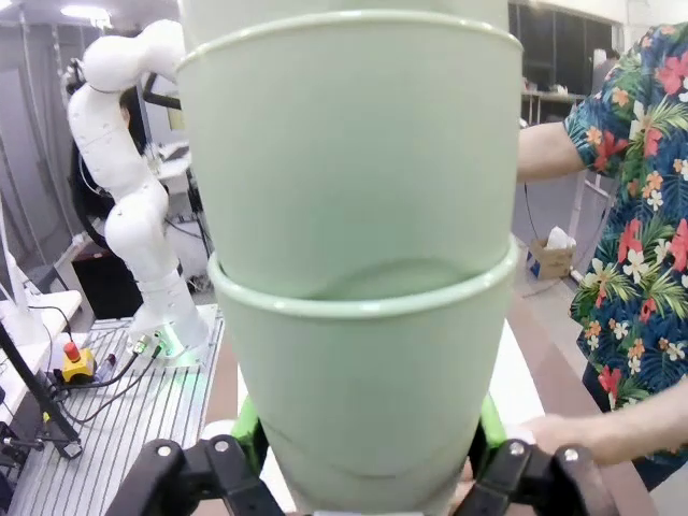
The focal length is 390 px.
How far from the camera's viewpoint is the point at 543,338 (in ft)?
2.076

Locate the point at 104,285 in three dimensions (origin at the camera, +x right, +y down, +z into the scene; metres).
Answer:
(-1.494, 0.084, 2.079)

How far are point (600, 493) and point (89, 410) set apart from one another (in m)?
0.959

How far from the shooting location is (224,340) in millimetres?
709

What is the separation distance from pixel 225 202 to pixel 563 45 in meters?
7.403

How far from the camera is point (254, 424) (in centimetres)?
10.7

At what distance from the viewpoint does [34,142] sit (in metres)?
2.717

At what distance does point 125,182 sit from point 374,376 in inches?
30.97

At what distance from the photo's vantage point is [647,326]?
441 mm

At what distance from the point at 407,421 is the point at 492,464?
0.101ft

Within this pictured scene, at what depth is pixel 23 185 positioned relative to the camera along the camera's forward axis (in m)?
2.580

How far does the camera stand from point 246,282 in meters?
0.071

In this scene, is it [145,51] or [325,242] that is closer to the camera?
[325,242]

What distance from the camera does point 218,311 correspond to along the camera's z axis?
100.3 cm

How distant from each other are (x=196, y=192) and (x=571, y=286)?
8.055ft

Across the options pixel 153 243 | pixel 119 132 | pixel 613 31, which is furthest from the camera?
pixel 613 31

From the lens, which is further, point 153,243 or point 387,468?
point 153,243

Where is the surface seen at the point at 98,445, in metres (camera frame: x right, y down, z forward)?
(-0.520, 0.366, 0.639)

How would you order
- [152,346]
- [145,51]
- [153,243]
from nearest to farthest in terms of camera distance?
[145,51], [153,243], [152,346]

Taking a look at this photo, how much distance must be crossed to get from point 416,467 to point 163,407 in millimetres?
803

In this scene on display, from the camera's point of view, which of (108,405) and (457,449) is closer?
(457,449)

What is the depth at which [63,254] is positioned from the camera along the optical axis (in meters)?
3.268

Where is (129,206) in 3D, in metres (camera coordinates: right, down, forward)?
(-0.426, -0.129, 0.674)
